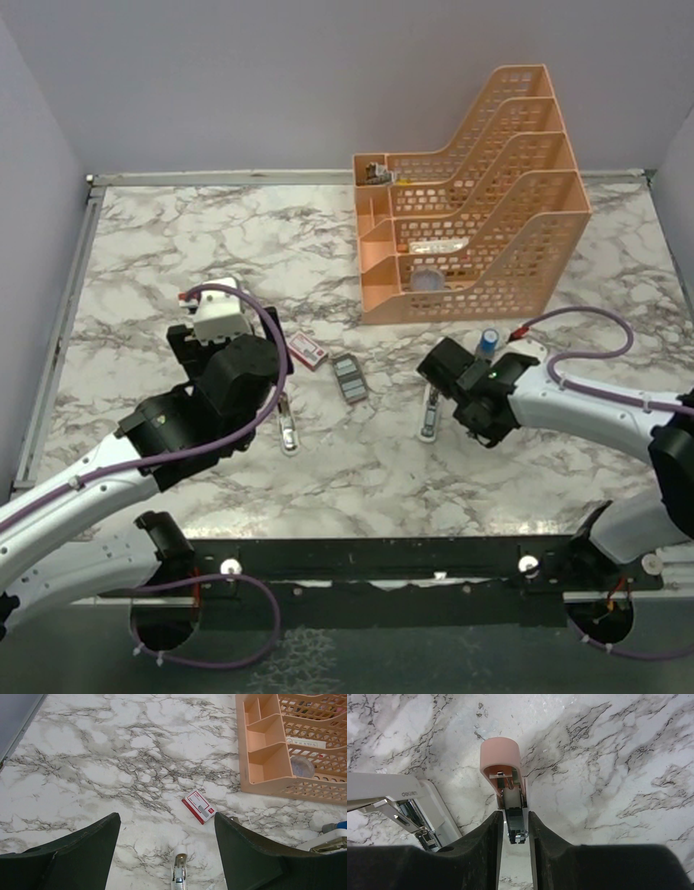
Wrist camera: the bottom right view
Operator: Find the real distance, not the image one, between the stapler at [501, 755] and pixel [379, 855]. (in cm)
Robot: 6.5 cm
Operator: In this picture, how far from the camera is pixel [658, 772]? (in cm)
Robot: 15.5 cm
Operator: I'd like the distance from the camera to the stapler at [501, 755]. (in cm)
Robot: 8.8 cm
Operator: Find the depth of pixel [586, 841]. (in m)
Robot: 0.177 m
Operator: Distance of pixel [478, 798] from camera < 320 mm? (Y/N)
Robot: Y
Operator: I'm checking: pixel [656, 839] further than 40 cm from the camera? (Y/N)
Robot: N
